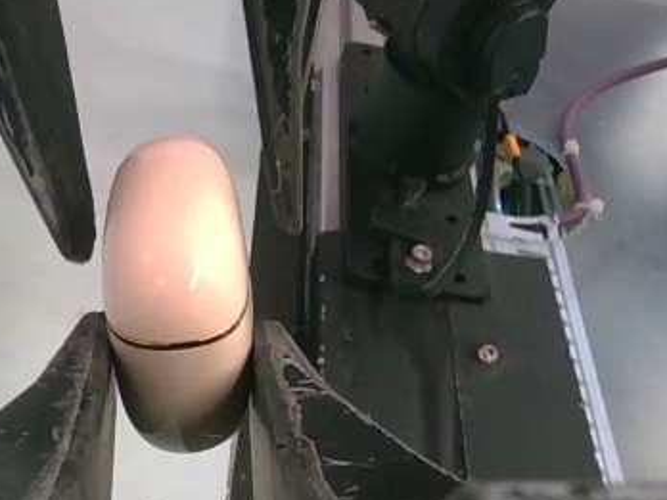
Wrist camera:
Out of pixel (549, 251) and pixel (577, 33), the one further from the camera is pixel (577, 33).
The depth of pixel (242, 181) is 43.5cm.
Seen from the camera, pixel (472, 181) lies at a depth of 45.0cm.
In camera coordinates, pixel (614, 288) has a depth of 44.2cm.
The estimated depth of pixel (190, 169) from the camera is 13.2cm.
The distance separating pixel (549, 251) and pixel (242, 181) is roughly 16.3cm.
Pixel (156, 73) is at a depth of 47.7cm.
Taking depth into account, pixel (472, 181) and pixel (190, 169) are 33.2cm apart.
